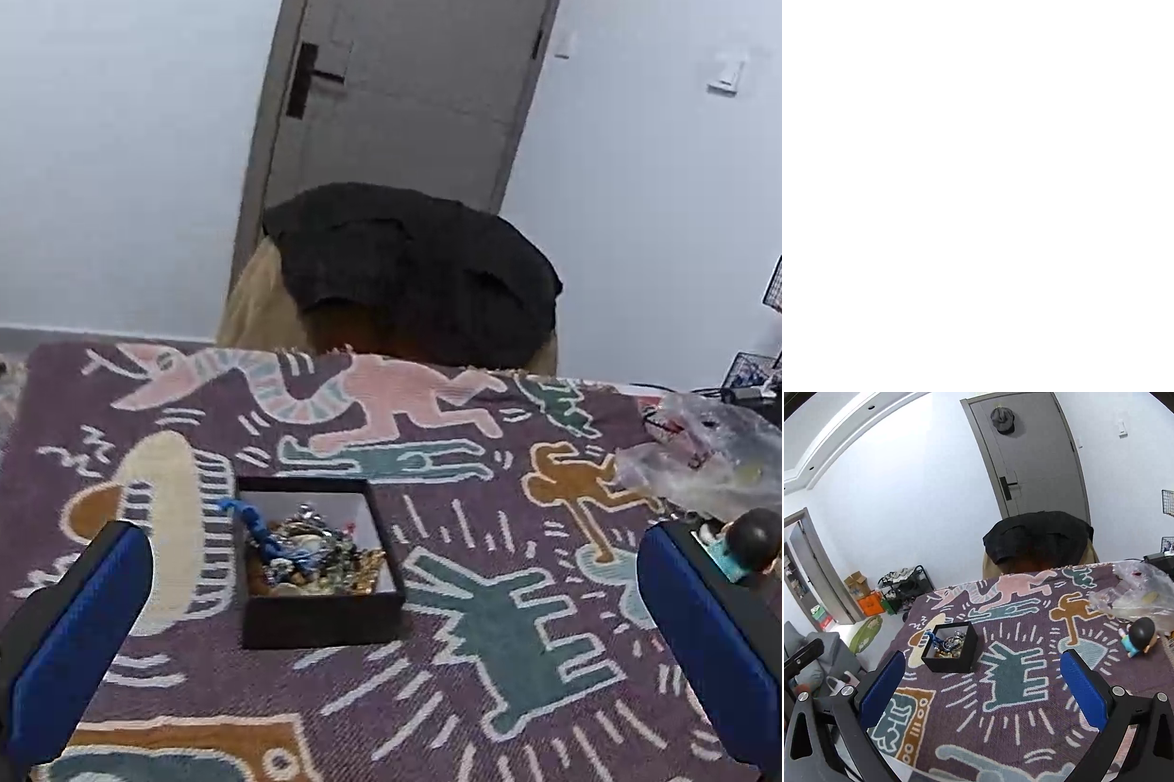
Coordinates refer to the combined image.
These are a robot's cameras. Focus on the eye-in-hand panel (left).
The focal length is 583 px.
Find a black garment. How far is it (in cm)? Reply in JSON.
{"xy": [415, 272], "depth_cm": 88.5}
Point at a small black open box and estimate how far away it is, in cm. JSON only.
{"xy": [319, 609], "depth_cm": 33.7}
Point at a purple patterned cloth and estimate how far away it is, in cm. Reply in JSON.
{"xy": [483, 734], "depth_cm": 31.9}
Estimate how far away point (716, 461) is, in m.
0.551
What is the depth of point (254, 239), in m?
1.817
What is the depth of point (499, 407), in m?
0.710
